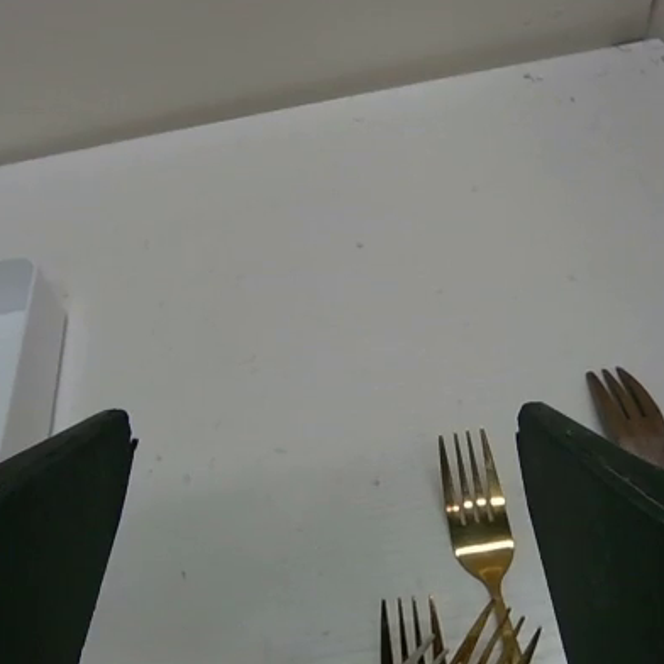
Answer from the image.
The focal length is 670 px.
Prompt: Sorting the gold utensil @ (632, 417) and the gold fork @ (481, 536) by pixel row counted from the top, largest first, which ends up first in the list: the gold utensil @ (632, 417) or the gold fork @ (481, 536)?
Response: the gold fork

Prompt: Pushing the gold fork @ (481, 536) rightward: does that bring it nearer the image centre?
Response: no

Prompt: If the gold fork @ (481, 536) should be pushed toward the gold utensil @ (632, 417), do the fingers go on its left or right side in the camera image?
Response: left

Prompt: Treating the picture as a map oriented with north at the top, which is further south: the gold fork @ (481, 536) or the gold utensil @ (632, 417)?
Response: the gold fork

